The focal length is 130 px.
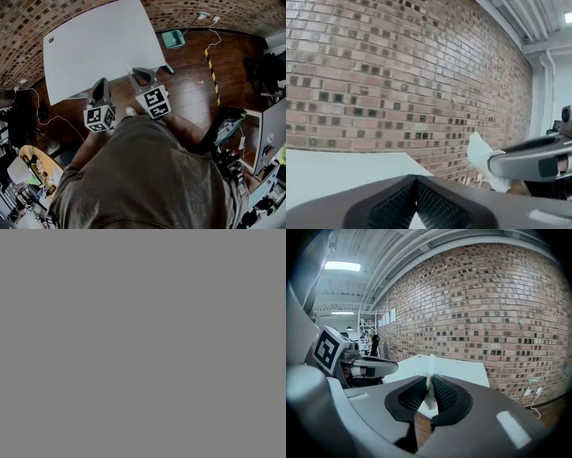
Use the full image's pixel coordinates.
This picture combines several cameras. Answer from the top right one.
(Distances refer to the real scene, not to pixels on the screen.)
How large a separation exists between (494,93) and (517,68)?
3.460 feet

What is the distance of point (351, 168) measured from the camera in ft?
1.479

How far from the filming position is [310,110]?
1.551ft

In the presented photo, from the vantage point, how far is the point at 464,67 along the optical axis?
1.075 m

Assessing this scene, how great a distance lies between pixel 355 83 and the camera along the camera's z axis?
59.9cm

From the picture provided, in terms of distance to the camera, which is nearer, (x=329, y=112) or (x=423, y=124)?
(x=329, y=112)

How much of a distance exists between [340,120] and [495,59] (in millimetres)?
1662

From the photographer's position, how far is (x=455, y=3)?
0.991m

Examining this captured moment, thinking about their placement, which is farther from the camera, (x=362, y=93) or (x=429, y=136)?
(x=429, y=136)

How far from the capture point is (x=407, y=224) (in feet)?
0.288

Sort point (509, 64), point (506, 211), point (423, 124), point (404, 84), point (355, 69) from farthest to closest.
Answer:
point (509, 64), point (423, 124), point (404, 84), point (355, 69), point (506, 211)

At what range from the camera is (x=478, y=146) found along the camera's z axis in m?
0.166

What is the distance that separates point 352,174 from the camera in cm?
41.2

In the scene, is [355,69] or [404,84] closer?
[355,69]

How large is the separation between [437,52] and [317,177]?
1000 millimetres

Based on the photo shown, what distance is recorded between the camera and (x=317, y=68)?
0.475m

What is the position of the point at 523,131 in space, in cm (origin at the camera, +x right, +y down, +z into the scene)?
(181.3, 31.8, 220.7)

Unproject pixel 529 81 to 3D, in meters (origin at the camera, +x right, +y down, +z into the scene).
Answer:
(2.188, -0.684, 2.386)

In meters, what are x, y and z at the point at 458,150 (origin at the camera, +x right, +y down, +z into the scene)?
(0.264, 0.316, 1.103)

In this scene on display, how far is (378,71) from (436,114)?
493 mm

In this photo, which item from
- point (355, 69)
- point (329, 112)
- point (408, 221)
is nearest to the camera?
point (408, 221)

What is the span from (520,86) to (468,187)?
251.5 cm

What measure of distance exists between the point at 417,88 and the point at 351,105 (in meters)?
0.420
